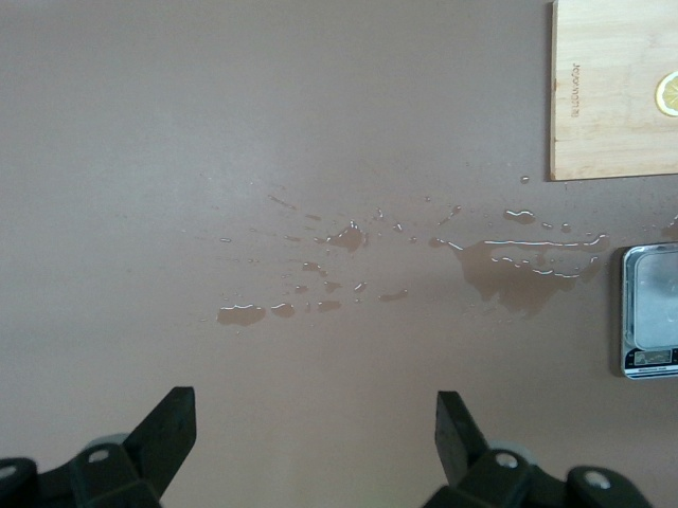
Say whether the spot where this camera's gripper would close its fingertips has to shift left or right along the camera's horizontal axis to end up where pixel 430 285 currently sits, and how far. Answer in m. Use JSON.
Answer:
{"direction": "right", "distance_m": 0.142}

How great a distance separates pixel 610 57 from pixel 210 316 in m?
0.673

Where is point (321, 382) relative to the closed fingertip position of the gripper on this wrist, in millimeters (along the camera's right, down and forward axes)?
(-22, 132, 478)

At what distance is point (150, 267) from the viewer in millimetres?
614

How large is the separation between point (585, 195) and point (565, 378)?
284mm

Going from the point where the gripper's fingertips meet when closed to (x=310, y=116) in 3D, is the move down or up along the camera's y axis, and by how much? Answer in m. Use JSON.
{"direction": "up", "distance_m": 0.262}

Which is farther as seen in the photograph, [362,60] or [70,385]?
[70,385]

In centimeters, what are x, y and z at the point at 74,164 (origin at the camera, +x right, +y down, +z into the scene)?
(-38.8, -13.6, 59.0)

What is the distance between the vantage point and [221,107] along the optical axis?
0.576 meters

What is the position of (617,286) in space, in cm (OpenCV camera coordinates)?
(41.3, 4.2, 61.3)

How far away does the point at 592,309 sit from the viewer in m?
0.619

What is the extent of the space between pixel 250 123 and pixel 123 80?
0.187 m

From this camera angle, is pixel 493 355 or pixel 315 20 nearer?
pixel 315 20

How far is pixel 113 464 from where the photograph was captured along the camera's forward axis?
10.1 centimetres

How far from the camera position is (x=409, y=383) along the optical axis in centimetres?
64.1

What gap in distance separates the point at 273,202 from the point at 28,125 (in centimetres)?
36.6

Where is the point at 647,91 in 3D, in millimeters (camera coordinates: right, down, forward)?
(415, -227, 553)

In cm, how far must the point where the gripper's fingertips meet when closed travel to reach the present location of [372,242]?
45.3

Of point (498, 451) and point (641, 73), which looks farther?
point (641, 73)

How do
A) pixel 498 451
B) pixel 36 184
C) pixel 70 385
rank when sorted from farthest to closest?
pixel 70 385 > pixel 36 184 > pixel 498 451

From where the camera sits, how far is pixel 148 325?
629mm

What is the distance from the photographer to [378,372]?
2.096 feet

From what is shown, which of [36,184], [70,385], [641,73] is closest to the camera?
[641,73]

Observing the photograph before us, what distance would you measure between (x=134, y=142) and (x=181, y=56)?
5.43 inches

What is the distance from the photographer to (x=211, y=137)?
0.582 metres

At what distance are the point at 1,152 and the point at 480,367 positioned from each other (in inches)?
30.63

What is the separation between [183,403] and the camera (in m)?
0.140
